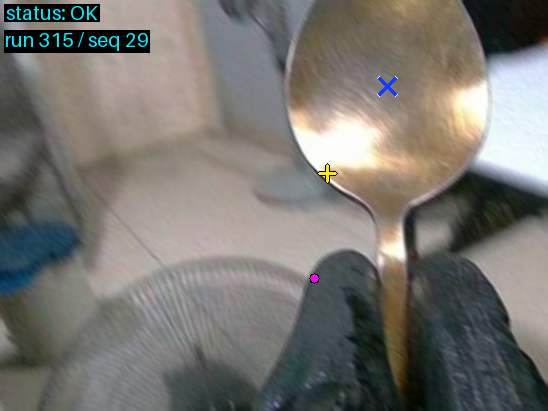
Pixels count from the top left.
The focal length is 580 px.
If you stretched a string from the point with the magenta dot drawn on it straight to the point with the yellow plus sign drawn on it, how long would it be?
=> 31 millimeters.
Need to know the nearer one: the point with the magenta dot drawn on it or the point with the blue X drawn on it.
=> The point with the magenta dot drawn on it.
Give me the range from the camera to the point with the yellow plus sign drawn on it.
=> 117 millimeters.
